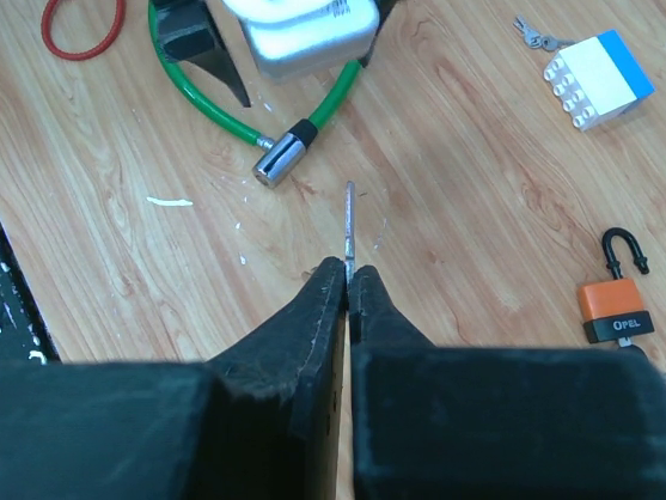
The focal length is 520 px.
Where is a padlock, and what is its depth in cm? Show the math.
Position in the image: (616, 317)
Edges: (578, 291), (635, 286)
Apparent span = sqrt((635 - 578)**2 + (291 - 286)**2) = 57 px
Real span ~ 4.3 cm
Depth = focal length * real span / apparent span = 520 * 4.3 / 57 = 39.2 cm
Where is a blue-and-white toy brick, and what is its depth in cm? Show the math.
Position in the image: (596, 75)
Edges: (561, 102), (631, 56)
Apparent span = sqrt((631 - 561)**2 + (102 - 56)**2) = 84 px
Real span ~ 6.7 cm
Depth = focal length * real span / apparent span = 520 * 6.7 / 84 = 41.5 cm
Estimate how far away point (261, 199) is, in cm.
39.1
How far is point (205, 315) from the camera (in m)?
0.363
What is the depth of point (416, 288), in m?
0.383
